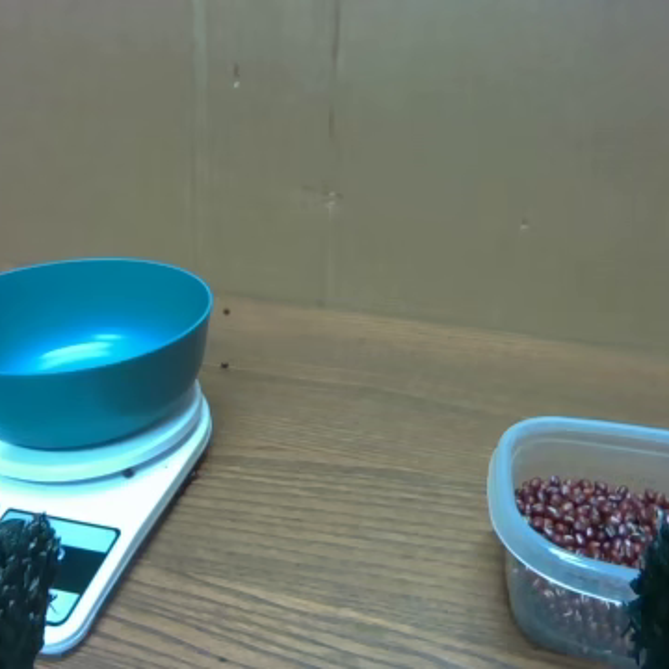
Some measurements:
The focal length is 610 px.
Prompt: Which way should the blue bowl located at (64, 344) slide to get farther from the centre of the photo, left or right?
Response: left

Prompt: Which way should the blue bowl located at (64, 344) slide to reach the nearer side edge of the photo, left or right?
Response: left

